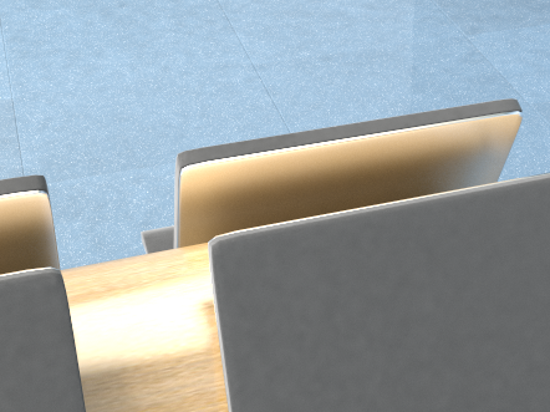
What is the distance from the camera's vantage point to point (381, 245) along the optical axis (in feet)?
4.36

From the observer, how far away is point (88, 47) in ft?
12.0

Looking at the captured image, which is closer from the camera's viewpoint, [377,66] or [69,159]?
[69,159]

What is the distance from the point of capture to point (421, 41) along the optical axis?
3.65 m

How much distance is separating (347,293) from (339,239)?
0.07m

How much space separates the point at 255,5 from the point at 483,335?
2.68 meters

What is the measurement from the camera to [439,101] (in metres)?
3.32

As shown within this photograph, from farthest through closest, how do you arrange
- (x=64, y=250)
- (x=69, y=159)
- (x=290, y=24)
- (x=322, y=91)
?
(x=290, y=24) > (x=322, y=91) > (x=69, y=159) > (x=64, y=250)

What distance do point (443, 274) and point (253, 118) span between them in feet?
6.39

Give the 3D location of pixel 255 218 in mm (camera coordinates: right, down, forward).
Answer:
(-26, 17, 1575)

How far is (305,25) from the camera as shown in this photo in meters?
3.76

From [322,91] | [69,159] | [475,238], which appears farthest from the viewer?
[322,91]

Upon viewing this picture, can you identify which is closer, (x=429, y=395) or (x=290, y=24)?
(x=429, y=395)

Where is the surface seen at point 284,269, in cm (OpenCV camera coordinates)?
(1, 7, 131)

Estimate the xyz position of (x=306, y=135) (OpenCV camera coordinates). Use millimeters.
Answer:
(42, -94, 1471)

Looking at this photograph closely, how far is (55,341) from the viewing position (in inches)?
49.6

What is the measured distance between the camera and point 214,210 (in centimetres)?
153

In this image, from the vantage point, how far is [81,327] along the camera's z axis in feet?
4.44

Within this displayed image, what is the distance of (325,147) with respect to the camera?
4.82 feet

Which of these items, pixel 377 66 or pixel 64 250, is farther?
pixel 377 66

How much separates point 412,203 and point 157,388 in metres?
0.38

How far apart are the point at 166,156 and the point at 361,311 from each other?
5.99ft

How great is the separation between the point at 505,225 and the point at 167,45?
8.01ft
